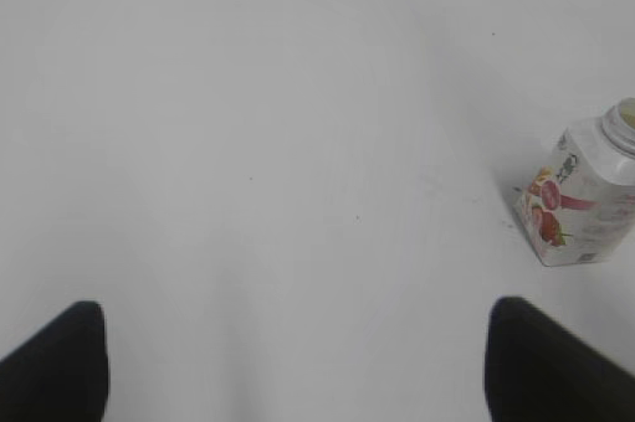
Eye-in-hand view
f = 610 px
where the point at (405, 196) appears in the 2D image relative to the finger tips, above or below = above
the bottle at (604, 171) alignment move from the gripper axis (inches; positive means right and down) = (6.7, 1.9)
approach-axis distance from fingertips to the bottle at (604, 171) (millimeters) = 213
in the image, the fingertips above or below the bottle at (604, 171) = below
